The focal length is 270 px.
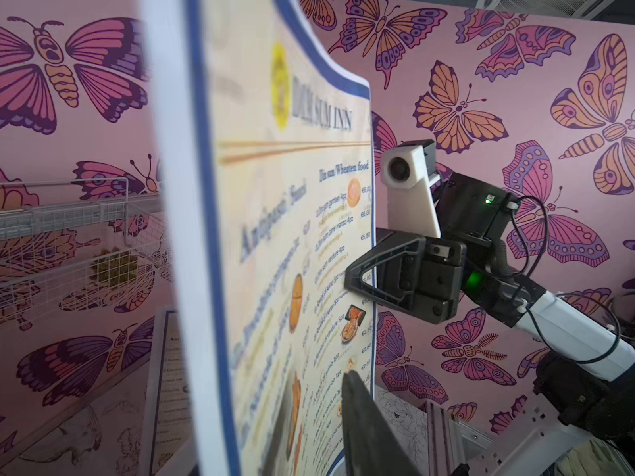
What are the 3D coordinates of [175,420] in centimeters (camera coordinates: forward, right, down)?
(46.7, -25.2, 30.3)

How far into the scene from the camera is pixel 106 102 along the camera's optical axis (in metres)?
0.431

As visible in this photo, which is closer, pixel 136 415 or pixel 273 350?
pixel 273 350

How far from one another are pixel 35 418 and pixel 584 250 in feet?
3.851

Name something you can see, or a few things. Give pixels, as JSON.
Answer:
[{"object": "white wire basket", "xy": [41, 230]}]

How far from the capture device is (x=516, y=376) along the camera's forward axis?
2.354 feet

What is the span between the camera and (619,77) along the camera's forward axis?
0.542m

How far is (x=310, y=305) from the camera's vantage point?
0.487 ft

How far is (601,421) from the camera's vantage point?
1.186 ft

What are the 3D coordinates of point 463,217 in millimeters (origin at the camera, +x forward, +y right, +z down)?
(286, 152, -20)

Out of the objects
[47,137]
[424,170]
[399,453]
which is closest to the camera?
[399,453]

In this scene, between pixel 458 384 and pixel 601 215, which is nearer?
pixel 601 215

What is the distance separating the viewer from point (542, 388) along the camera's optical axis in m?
0.418

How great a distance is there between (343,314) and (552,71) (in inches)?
28.02

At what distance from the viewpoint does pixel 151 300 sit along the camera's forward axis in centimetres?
65.4

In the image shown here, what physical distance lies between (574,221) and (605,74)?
275 mm

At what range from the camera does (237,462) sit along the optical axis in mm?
72

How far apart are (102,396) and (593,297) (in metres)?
1.106
